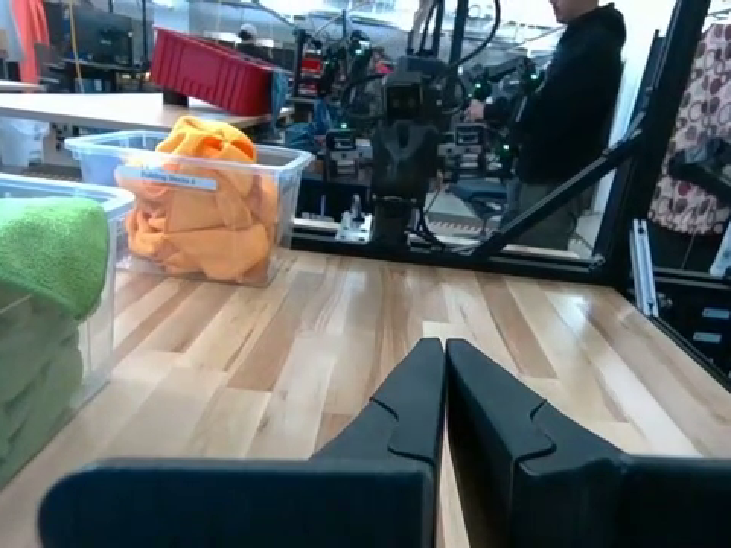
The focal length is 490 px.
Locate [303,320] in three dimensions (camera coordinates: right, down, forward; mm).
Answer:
(-66, 51, 543)

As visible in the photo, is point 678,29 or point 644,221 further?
point 644,221

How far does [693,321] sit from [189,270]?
762 millimetres

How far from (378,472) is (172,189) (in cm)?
59.2

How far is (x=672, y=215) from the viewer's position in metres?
3.171

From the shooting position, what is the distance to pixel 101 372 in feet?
1.318

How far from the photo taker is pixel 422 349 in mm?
94

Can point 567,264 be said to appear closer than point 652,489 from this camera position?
No

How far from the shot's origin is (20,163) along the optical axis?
3.922 m

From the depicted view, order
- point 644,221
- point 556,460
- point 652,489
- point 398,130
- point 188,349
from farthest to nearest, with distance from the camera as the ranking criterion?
point 644,221
point 398,130
point 188,349
point 556,460
point 652,489

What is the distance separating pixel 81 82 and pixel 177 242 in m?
4.077

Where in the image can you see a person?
(567, 105)

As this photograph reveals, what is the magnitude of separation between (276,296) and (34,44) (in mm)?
4643

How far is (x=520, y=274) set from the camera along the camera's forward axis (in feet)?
2.494

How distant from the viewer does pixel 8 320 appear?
27.8 cm

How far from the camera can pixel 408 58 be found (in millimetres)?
599

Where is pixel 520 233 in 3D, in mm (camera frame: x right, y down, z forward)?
(235, -61, 733)

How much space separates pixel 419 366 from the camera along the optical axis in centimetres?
8.8
